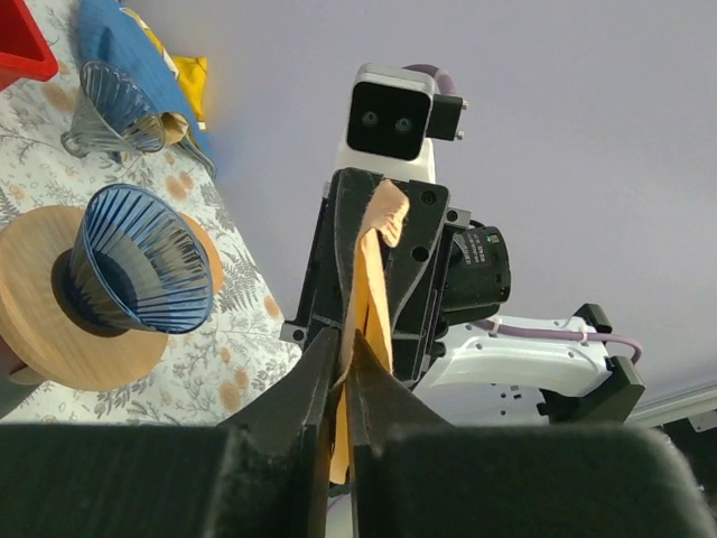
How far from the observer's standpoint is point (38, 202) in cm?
46.0

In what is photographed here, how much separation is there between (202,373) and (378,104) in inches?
16.83

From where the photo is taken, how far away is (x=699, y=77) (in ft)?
2.224

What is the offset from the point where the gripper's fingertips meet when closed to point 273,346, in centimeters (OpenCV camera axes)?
(-12.6, 10.0, 59.4)

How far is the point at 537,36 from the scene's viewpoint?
2.340ft

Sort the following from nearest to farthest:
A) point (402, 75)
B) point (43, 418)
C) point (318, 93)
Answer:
point (402, 75), point (43, 418), point (318, 93)

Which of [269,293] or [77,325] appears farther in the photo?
[269,293]

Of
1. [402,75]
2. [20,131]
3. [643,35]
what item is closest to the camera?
[402,75]

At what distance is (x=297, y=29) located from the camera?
0.786 m

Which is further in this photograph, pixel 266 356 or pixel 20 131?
pixel 266 356

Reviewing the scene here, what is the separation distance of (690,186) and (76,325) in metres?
0.795

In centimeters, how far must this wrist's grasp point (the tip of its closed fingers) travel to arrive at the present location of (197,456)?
11.8

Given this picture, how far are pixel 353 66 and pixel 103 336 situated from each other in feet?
2.093

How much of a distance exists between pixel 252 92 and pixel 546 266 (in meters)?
0.567

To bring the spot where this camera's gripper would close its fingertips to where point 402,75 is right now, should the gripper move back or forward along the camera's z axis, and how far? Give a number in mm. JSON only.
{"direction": "forward", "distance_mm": 103}

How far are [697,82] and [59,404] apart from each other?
2.831 feet

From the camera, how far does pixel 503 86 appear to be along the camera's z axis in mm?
737

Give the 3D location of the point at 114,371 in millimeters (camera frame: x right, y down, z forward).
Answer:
(-146, 61, 283)

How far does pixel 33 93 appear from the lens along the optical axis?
0.511m

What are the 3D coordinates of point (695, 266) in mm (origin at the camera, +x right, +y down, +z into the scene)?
(506, -4, 729)

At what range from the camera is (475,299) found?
0.330 meters

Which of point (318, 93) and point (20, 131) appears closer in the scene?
point (20, 131)

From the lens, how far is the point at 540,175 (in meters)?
0.749

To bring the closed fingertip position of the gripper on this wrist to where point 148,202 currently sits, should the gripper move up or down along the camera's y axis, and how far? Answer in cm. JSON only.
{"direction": "up", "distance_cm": 6.3}

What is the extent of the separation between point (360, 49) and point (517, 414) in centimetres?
59.5

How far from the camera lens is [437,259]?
0.862ft

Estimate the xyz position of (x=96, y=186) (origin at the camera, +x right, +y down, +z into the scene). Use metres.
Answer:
(-0.299, -0.094, 0.541)
